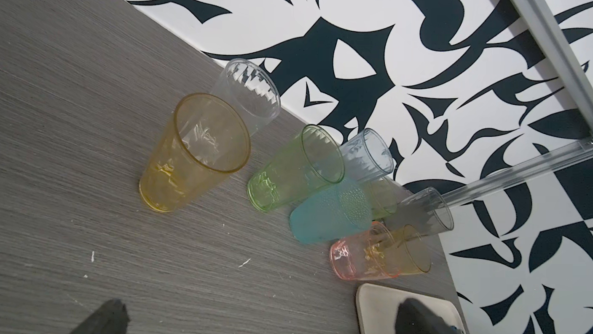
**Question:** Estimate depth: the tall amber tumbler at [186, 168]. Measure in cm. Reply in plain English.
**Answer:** 26.0cm.

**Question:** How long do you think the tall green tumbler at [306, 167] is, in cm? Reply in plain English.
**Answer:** Roughly 14.9cm at its longest.

